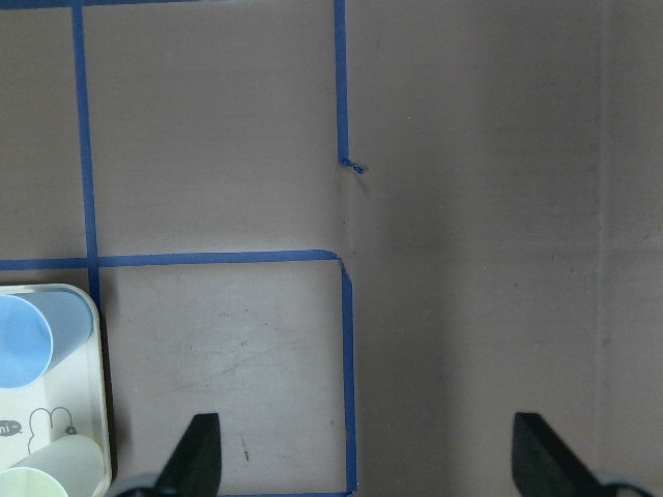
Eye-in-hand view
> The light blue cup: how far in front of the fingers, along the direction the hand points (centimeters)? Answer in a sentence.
The gripper's remaining advance to be level with the light blue cup is 27.9 cm.
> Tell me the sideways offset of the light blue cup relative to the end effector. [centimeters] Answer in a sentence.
I need to move sideways to line up with the light blue cup, and the move is 29.6 cm left.
